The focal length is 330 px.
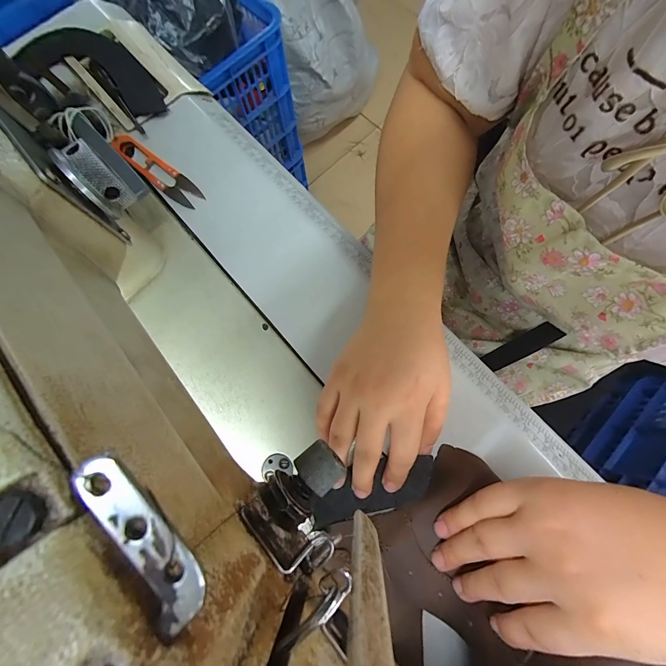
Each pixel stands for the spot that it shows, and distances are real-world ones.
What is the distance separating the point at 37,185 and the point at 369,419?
0.705 feet

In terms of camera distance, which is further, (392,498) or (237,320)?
(237,320)

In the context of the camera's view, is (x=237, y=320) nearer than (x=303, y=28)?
Yes

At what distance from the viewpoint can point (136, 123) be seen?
34.8 centimetres

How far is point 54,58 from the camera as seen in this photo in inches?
14.50

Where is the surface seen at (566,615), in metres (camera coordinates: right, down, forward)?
(0.114, 0.138, 0.161)

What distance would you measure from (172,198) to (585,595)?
1.375ft

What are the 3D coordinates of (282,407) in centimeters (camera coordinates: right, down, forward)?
(-4.3, 6.4, 28.2)

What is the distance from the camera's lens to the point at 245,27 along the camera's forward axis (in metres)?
0.62

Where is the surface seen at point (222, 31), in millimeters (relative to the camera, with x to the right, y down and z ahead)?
(-202, -551, 601)

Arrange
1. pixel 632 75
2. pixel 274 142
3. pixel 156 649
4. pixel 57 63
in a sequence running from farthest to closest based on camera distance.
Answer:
1. pixel 274 142
2. pixel 57 63
3. pixel 632 75
4. pixel 156 649

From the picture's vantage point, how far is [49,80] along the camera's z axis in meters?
0.33

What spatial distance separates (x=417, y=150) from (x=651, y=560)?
0.28m

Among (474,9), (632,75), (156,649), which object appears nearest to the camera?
(156,649)

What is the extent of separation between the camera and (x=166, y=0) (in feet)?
1.81

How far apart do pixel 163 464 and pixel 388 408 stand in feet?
0.53

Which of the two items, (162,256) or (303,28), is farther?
(303,28)

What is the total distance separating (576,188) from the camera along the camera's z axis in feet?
0.73

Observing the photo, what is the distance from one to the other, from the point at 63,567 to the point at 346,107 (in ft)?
4.01

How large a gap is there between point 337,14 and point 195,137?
0.78 metres

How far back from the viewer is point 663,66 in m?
0.16

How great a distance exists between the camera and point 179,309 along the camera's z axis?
1.005 ft

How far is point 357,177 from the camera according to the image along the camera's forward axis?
1124 millimetres
